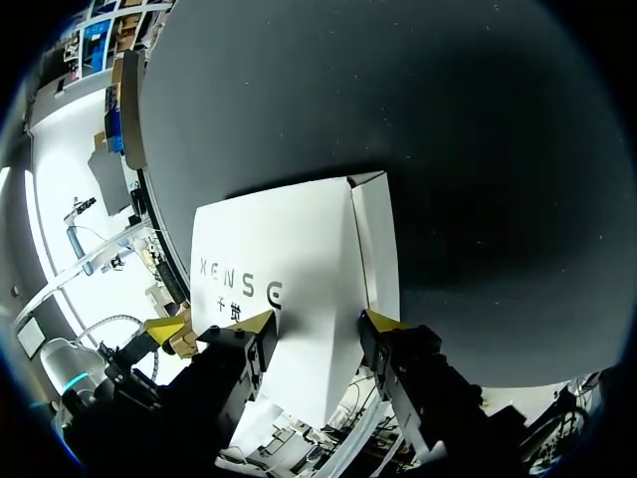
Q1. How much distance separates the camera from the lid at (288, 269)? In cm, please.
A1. From the lens, the lid at (288, 269) is about 11.2cm away.

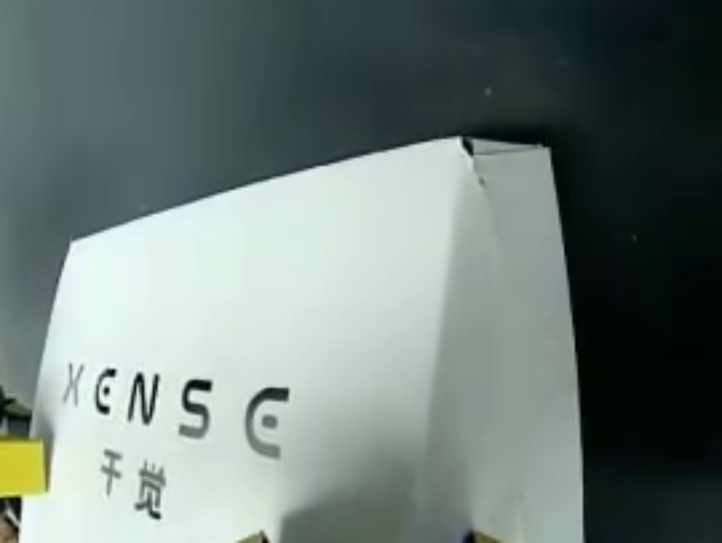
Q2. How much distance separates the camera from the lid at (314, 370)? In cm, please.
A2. From the lens, the lid at (314, 370) is about 11.6cm away.

